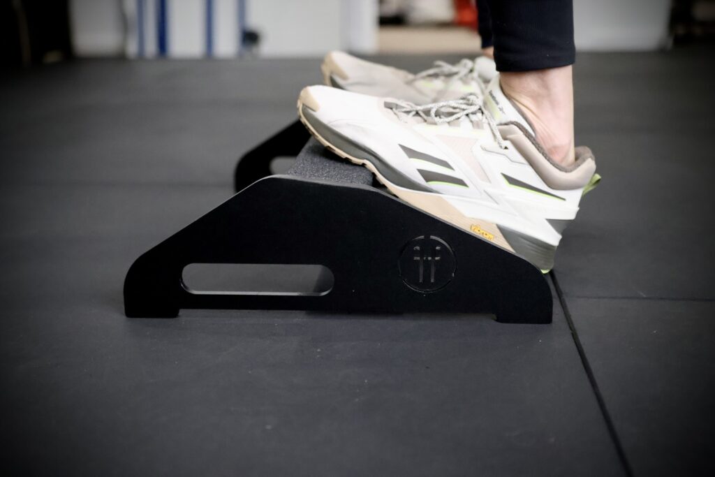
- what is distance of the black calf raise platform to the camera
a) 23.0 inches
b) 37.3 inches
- b
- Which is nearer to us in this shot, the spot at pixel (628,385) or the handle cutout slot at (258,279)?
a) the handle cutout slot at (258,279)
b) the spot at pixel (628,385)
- b
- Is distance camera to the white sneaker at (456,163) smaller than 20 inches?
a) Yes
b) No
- b
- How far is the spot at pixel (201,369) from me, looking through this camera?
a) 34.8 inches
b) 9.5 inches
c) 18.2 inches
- a
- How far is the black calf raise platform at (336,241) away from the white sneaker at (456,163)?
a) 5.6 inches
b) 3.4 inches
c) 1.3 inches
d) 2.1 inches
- a
